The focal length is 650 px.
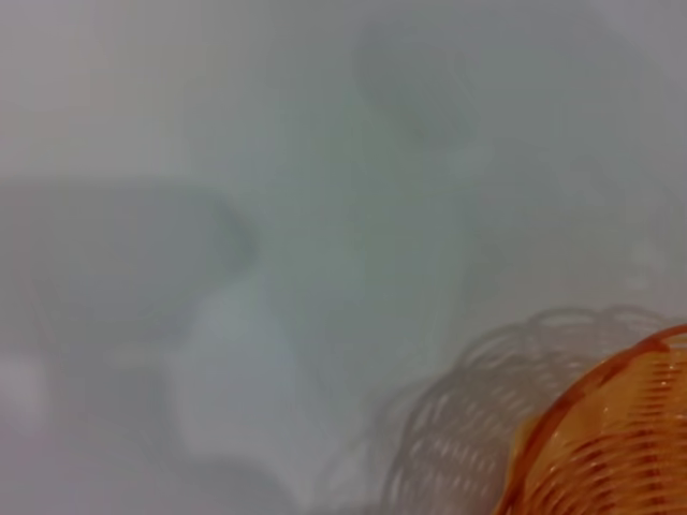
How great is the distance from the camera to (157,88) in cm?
21.4

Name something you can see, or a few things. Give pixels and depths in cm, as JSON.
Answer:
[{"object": "table", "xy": [269, 269], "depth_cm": 21.1}, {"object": "yellow basket", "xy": [608, 446], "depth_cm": 21.1}]

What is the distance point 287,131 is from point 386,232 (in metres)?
0.049

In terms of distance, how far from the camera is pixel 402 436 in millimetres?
211

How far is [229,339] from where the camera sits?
0.202m

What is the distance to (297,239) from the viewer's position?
21.6 cm

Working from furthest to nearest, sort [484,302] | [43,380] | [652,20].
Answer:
[652,20]
[484,302]
[43,380]

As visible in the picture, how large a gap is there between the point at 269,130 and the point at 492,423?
4.89 inches

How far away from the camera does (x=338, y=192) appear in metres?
0.224

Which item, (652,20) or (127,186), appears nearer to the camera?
(127,186)

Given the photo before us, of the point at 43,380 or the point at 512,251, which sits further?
the point at 512,251

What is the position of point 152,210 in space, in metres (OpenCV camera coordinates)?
(-0.057, -0.016, 0.204)

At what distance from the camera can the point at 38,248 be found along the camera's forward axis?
0.629 feet

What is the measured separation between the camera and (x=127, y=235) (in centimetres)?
20.0

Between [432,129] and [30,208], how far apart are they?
0.138 m

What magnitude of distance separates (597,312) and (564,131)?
0.237ft

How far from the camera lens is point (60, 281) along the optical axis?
7.54 inches

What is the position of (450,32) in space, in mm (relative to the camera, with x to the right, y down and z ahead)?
(44, -88, 254)
